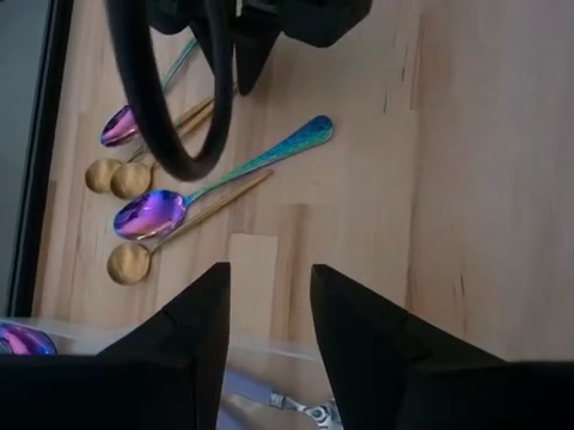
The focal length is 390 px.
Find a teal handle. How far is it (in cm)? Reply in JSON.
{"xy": [312, 135], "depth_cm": 29.2}
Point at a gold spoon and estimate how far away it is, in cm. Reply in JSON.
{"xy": [128, 263], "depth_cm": 35.2}
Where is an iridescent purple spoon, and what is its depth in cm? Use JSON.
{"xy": [150, 216], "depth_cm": 33.3}
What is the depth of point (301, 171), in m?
0.296
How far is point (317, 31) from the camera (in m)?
0.207
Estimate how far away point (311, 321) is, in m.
0.279
